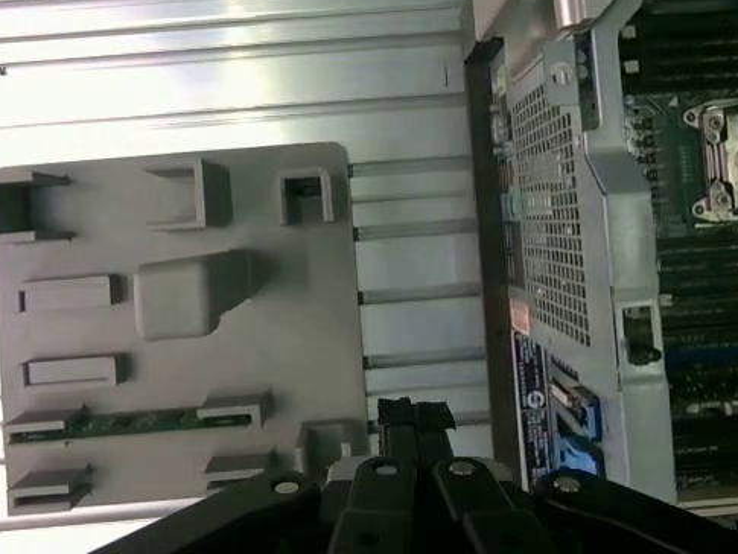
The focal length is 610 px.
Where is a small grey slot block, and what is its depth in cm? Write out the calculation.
Pixel: (81, 372)
Opposite edges: (25, 376), (118, 370)
Apparent size = √((118 − 25)² + (376 − 370)²) = 93 px
Real size ≈ 5.6 cm
Distance = focal length × real size / apparent size = 610 × 5.6 / 93 = 36.7 cm
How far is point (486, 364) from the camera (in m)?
0.356
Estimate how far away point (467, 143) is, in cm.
37.7
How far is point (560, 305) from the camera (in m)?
0.264
